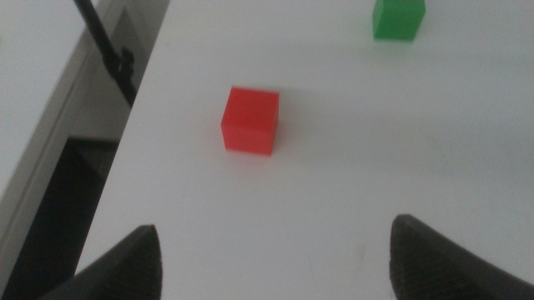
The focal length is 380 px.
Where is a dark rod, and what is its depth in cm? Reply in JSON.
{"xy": [105, 42], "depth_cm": 48.5}
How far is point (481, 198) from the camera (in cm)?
36.3
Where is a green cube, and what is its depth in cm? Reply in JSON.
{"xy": [397, 19], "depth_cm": 45.0}
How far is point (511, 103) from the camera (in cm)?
41.3
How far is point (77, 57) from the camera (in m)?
0.485
